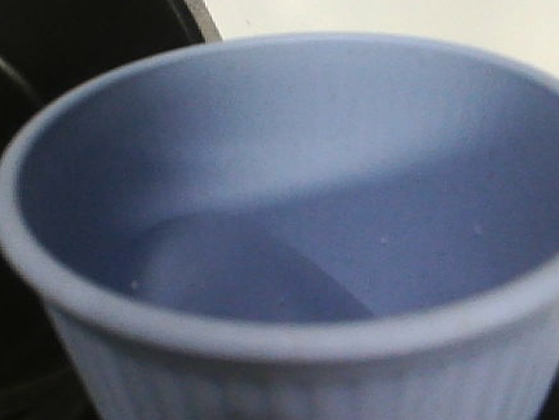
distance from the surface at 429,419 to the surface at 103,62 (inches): 8
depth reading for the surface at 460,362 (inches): 2
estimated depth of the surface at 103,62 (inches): 10
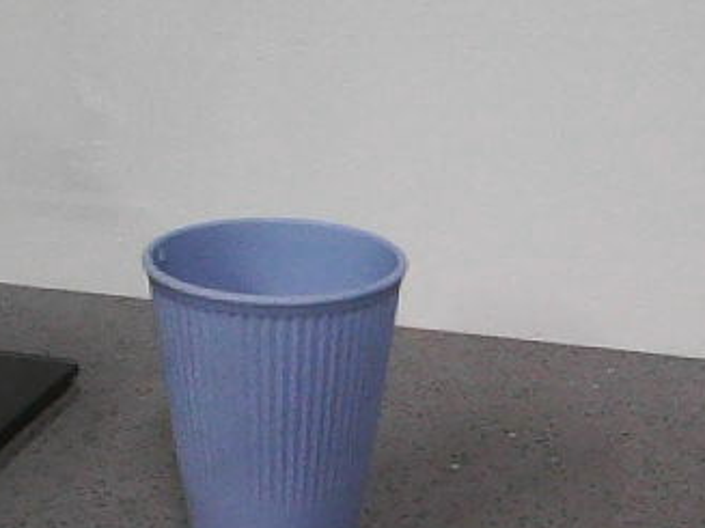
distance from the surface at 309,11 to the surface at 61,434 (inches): 9
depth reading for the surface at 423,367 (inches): 21
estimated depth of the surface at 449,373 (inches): 20
